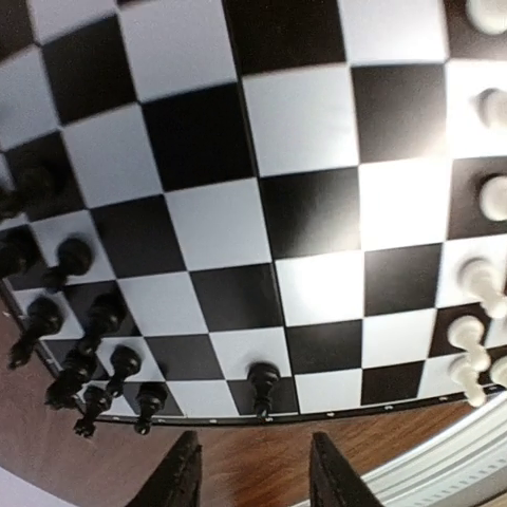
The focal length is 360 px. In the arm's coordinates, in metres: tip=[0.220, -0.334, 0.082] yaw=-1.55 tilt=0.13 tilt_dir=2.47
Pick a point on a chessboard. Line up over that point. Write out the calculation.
Chessboard: pixel (223, 222)
Spot straight below the gripper: (268, 323)
Error right in the picture ≈ -0.016 m
Error up in the picture ≈ 0.044 m
Picture right, in the arm's axes = (cos(yaw), sin(yaw)) = (cos(-1.55), sin(-1.55)) = (0.021, -1.000)
Picture up, in the arm's axes = (-sin(yaw), cos(yaw)) = (1.000, 0.021)
Move = error right * picture right + error up * picture up = -0.016 * (0.021, -1.000) + 0.044 * (1.000, 0.021) = (0.044, 0.017) m
Goal = tip + move = (0.220, -0.334) + (0.044, 0.017) = (0.264, -0.317) m
Length of the move = sqrt(0.044^2 + 0.017^2) = 0.047 m
Lined up before the move (within 0.02 m)? 0.047 >= 0.02, so no
